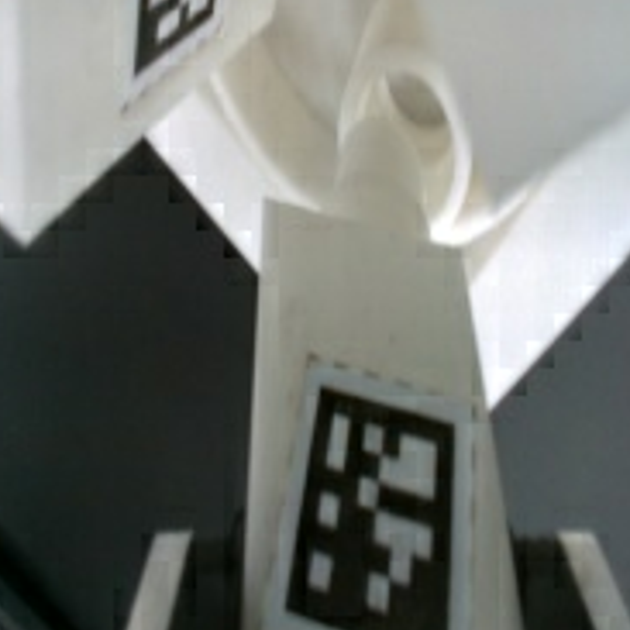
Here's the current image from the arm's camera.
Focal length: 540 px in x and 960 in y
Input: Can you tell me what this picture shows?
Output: A close-up of pale, off-white parts with black-and-white square-patterned markers on them, seen above a dark surface with the gripper's fingertips at the bottom edge.
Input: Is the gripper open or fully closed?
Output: Open
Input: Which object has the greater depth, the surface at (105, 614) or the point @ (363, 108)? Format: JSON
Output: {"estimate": "surface at (105, 614)"}
